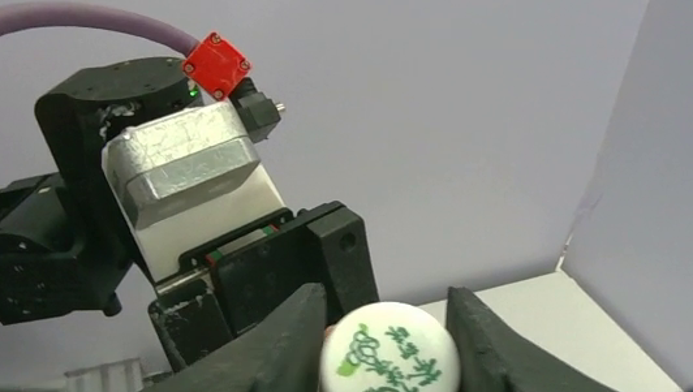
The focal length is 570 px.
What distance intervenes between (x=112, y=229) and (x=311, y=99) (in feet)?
1.331

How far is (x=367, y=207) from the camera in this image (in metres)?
0.789

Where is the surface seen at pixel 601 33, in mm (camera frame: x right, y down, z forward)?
(357, -228, 775)

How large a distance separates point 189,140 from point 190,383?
115mm

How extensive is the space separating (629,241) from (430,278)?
0.326m

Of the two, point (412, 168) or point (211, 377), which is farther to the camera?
point (412, 168)

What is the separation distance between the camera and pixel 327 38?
0.640m

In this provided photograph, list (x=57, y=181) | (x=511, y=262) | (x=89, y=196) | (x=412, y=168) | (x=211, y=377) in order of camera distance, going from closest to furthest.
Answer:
(x=211, y=377), (x=89, y=196), (x=57, y=181), (x=412, y=168), (x=511, y=262)

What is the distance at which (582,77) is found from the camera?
2.644 ft

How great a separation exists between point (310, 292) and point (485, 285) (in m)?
0.894

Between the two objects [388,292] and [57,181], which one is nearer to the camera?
[57,181]

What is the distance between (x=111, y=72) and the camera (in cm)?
27.1

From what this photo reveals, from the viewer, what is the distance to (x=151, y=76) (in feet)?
0.850

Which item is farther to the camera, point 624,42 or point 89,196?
point 624,42

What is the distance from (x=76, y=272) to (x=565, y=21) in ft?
2.225

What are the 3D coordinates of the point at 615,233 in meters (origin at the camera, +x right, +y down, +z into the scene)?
(0.443, 0.062, 0.894)

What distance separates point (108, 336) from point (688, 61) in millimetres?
858

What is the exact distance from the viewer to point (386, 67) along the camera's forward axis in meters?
0.684

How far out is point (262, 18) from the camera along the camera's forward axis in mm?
605

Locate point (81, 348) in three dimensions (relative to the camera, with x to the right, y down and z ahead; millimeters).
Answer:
(-346, 201, 759)

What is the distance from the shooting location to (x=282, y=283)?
22.9 cm

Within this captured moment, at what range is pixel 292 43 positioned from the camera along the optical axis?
0.630 metres

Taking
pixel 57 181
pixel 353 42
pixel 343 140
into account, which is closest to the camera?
pixel 57 181
